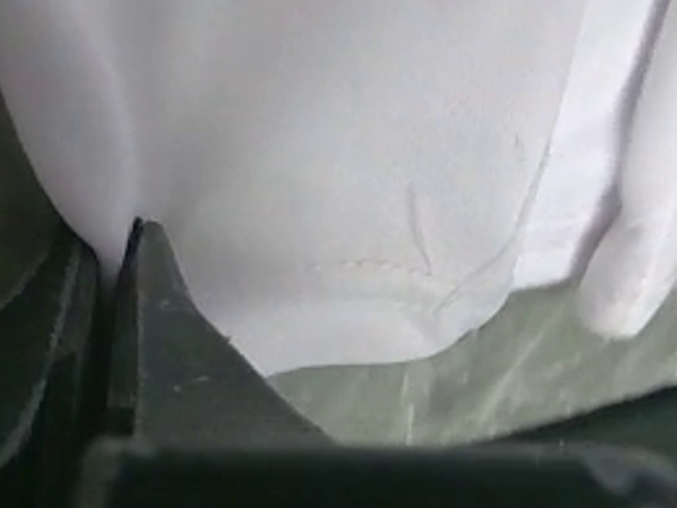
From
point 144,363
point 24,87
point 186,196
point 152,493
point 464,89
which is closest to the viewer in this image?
point 152,493

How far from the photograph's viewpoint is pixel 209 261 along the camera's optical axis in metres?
0.162

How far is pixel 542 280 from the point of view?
222mm

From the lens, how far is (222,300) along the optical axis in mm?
168

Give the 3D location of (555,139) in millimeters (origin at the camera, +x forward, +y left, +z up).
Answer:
(197, -40, 22)

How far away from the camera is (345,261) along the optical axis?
0.585 ft

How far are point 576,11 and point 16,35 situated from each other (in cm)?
9.9

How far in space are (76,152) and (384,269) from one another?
0.219 ft

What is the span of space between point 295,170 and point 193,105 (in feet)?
0.076

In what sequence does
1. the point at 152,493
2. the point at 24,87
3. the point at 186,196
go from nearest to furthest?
the point at 152,493 → the point at 24,87 → the point at 186,196

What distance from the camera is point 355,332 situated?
0.190 meters

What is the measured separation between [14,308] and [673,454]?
0.805ft

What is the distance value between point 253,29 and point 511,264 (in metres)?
0.083

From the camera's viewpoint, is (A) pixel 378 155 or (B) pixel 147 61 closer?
(B) pixel 147 61

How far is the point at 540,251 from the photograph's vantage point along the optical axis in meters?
0.215

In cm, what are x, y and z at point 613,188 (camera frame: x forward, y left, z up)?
(21.6, -5.4, 1.4)

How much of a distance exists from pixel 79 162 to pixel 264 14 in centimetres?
3.4

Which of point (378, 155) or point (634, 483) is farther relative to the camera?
point (378, 155)

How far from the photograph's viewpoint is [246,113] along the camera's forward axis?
0.152 m

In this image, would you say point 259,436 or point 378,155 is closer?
point 259,436

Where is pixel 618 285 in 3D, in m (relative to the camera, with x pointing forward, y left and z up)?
(0.226, -0.057, -0.006)

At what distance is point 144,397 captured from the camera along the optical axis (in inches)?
3.27

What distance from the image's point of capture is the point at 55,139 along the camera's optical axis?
133mm
